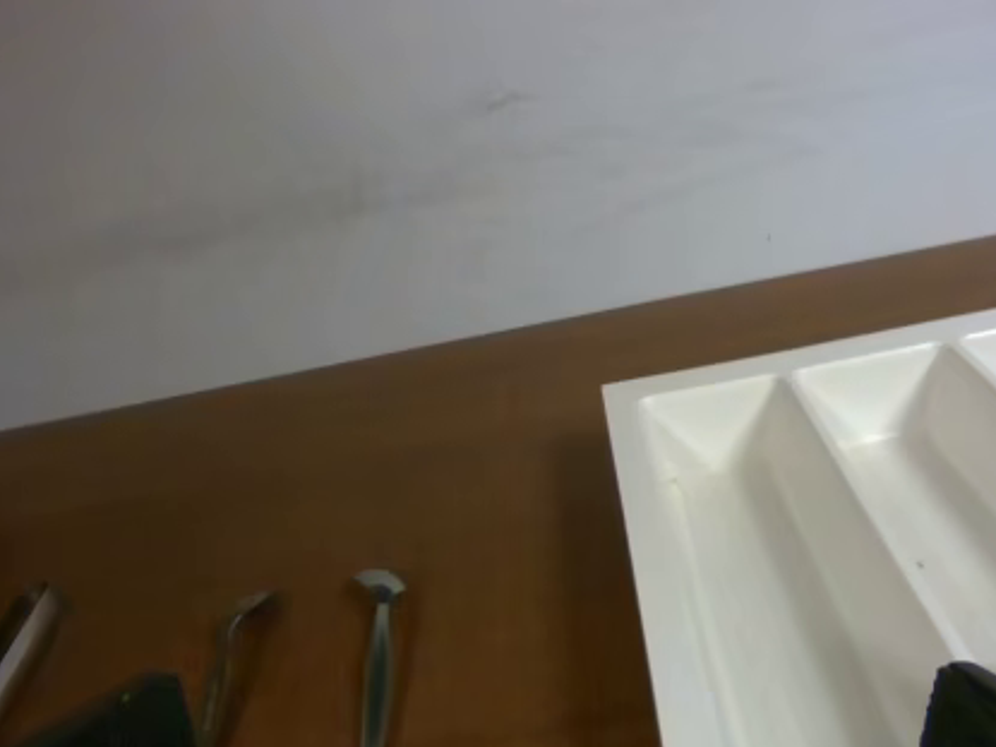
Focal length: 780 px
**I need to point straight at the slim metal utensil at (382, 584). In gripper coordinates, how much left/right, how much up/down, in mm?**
91 millimeters to the left, 166 millimeters down.

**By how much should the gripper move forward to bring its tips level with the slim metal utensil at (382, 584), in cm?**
24.6 centimeters.

